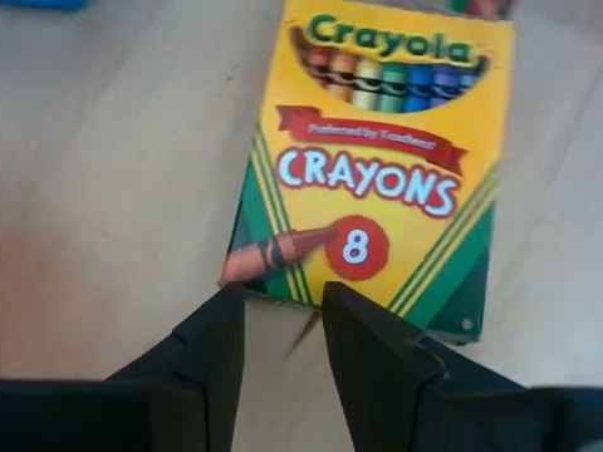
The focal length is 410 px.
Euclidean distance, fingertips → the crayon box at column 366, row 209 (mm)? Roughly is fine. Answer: 34 mm.
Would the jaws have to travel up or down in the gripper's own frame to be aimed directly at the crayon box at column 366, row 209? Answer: Up.
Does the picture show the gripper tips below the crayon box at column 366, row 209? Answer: Yes.
